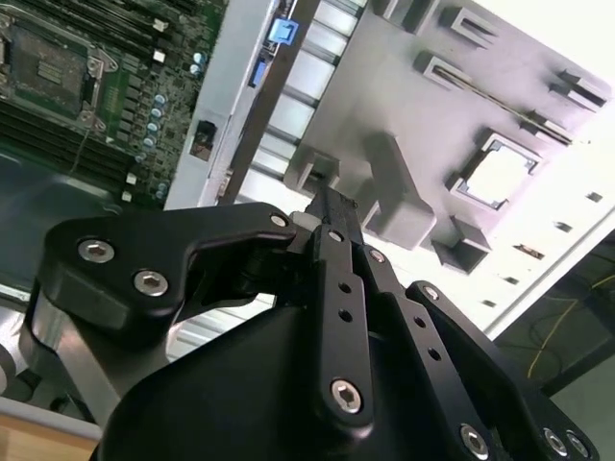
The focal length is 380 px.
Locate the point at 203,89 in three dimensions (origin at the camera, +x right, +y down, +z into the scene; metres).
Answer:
(-0.046, -0.062, 0.170)

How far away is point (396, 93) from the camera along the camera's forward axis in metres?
0.33

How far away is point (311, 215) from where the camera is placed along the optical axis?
143 millimetres

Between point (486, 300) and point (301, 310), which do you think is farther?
point (486, 300)

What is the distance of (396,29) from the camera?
29.9 cm

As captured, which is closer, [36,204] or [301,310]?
[301,310]

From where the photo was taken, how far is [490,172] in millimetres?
342

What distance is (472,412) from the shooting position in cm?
7.1

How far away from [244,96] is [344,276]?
0.13 meters

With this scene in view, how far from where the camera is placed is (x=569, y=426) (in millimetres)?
83

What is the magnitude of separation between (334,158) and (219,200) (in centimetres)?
11.8

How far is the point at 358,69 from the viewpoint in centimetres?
31.6

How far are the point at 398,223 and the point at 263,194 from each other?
18.8 centimetres

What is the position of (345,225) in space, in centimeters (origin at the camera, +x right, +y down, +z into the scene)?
(1.5, -0.1, 14.7)

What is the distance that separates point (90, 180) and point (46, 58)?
11.0 cm

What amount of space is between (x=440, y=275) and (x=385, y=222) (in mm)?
230

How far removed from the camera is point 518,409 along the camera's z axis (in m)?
0.08

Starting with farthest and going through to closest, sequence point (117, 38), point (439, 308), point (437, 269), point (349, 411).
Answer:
point (437, 269) → point (117, 38) → point (439, 308) → point (349, 411)

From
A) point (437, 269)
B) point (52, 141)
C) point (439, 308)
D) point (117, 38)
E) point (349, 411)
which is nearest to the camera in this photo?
point (349, 411)

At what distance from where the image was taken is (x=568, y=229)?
39.4 cm

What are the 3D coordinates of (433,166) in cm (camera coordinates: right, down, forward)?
(12.0, -5.8, 35.7)

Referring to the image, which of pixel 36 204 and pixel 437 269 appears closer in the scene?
pixel 36 204

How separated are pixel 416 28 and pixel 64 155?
32.4 cm
